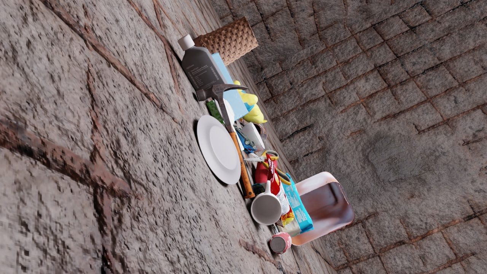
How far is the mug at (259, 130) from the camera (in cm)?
149.0
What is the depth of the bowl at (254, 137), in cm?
129.1
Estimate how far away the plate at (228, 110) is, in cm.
104.1
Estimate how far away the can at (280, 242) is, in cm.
98.4
